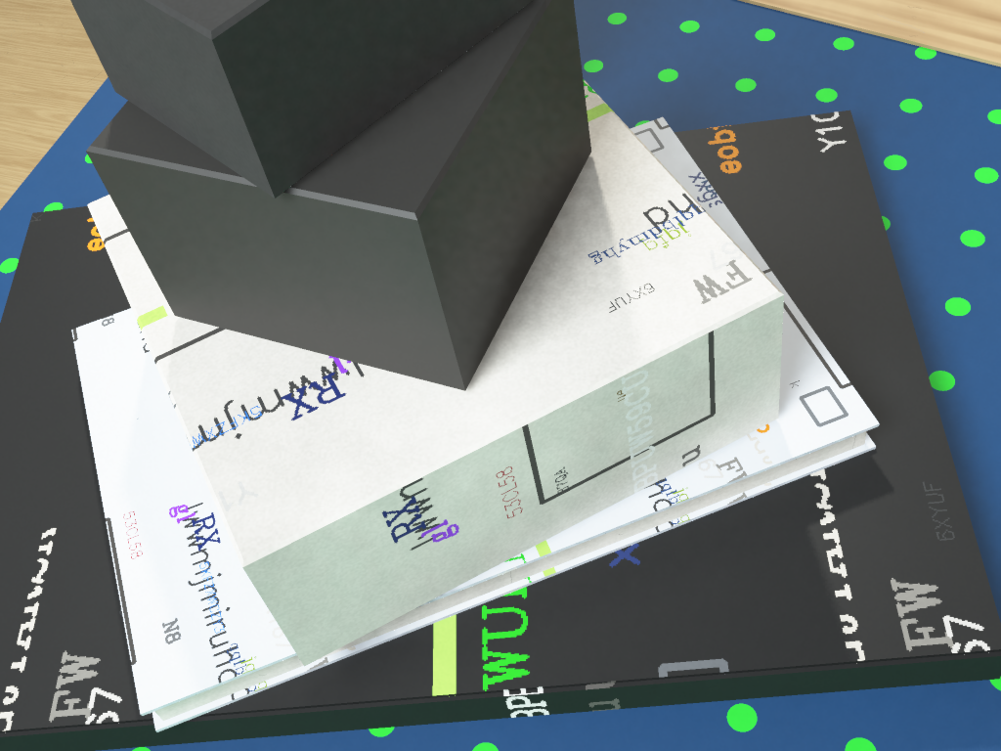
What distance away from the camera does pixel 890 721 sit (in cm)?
26.5

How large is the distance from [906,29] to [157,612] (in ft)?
0.93

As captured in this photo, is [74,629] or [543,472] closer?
[543,472]

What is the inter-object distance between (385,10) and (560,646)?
0.14 metres

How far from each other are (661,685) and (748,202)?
0.465 feet

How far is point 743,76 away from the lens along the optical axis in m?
0.40

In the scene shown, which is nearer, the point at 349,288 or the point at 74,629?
the point at 349,288

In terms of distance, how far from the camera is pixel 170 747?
285 mm

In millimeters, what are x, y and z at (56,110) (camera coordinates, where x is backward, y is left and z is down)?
(-1820, 642, -384)

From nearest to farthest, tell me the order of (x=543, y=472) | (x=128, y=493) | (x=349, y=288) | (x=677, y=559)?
1. (x=349, y=288)
2. (x=543, y=472)
3. (x=677, y=559)
4. (x=128, y=493)

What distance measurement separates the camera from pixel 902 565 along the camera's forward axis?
0.27 meters

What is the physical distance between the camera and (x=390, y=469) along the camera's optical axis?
0.24m

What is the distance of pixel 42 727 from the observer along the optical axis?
27.9cm

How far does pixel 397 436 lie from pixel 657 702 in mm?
85

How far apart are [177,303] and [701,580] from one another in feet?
0.42

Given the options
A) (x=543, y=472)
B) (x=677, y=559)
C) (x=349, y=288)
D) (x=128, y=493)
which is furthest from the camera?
(x=128, y=493)

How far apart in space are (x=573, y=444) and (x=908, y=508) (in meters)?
0.08

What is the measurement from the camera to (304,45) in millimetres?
205

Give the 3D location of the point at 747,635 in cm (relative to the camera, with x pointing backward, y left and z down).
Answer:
(-26.8, -5.2, 5.5)

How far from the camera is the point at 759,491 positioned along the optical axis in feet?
0.94

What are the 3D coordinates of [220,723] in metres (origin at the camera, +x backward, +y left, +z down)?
(-0.276, 0.061, 0.076)

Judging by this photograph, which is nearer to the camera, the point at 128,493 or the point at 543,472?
the point at 543,472

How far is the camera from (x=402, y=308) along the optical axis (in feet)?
0.77
